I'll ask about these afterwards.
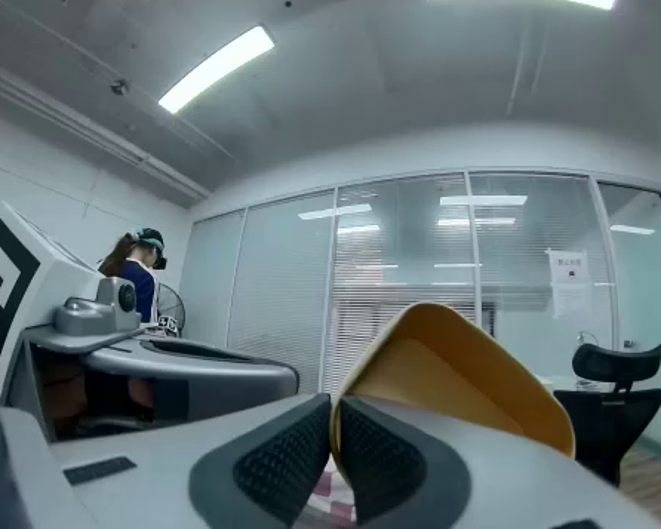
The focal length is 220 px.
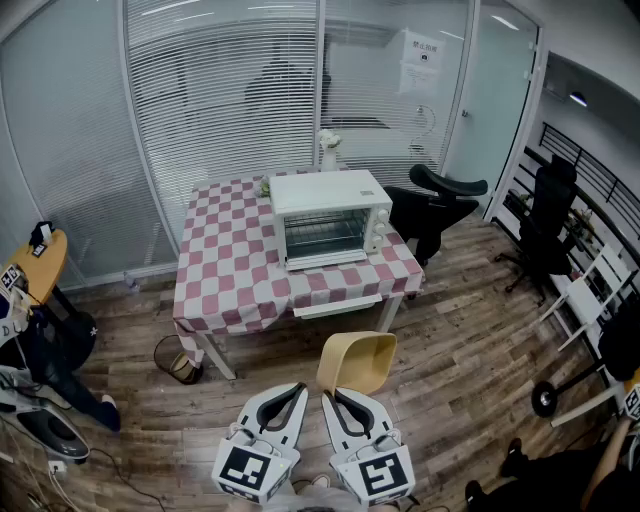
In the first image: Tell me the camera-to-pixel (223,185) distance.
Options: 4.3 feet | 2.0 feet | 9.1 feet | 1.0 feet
9.1 feet
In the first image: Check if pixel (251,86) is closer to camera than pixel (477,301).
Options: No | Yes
No
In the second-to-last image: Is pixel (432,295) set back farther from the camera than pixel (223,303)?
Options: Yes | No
No
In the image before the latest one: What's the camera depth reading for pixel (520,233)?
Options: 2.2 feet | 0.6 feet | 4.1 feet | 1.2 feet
4.1 feet
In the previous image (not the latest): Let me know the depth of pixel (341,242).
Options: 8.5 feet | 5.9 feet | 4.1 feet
5.9 feet
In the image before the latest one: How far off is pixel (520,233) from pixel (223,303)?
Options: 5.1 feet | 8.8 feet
8.8 feet
